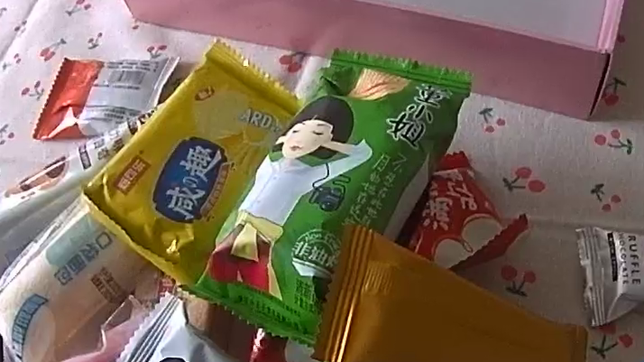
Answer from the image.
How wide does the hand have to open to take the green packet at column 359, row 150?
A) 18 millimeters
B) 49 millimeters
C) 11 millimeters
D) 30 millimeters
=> B
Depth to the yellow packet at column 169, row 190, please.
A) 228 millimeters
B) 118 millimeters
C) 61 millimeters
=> A
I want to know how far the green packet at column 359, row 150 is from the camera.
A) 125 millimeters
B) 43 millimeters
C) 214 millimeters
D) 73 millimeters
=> C
